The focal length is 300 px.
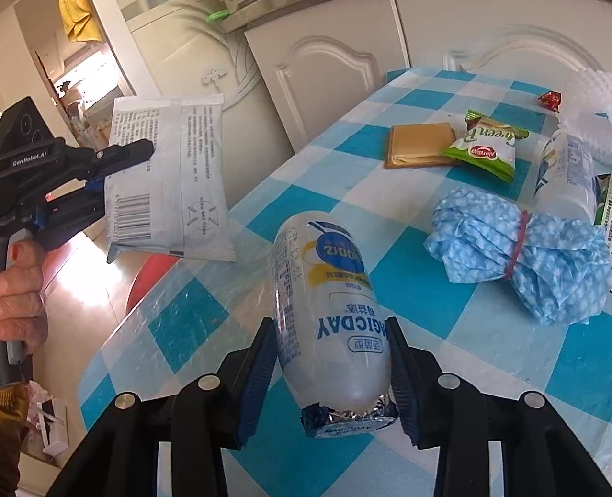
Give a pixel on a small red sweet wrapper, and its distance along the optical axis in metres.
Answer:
(551, 100), 0.206 metres

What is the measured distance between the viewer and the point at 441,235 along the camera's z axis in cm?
12.1

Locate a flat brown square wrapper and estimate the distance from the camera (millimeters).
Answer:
(419, 144), 217 millimeters

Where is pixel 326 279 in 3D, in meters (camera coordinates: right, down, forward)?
(0.007, 0.011, 0.105)

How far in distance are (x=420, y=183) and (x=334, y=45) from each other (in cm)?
41.2

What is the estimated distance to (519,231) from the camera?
0.106 metres

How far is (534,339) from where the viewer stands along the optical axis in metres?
0.104

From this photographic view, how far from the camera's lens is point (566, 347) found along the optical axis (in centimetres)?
9.3

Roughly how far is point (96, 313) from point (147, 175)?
1690 millimetres

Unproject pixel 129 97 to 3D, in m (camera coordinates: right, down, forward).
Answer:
(-0.149, -0.122, 0.187)

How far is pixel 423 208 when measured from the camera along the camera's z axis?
0.597 feet

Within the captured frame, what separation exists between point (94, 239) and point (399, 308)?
2766 millimetres

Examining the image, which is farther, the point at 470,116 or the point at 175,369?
the point at 470,116

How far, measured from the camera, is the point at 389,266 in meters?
0.163

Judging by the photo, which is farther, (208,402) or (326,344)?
(326,344)

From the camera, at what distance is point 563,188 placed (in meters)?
0.107

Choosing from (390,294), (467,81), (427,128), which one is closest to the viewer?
(390,294)

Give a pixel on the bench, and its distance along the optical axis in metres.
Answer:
[498,366], 0.104 metres

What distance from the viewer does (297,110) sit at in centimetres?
66.0

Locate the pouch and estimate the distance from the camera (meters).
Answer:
(174, 175), 0.187 meters

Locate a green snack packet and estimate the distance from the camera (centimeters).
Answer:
(484, 146), 17.2 centimeters

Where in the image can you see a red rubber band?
[517,251]

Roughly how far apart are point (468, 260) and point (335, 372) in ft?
0.260
